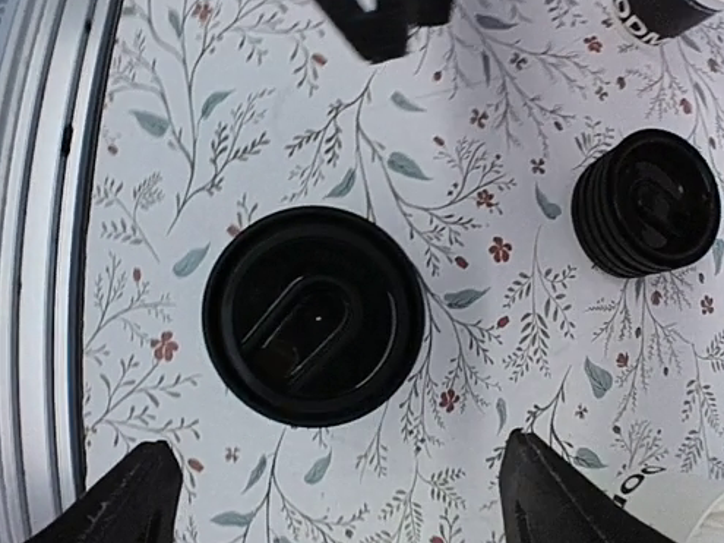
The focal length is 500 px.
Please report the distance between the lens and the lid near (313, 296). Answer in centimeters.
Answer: 18.3 centimeters
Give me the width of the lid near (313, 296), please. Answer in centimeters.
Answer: 8.5 centimeters
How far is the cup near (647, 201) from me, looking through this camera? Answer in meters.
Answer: 0.273 meters
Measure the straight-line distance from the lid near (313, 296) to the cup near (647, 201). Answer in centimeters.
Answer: 22.9 centimeters
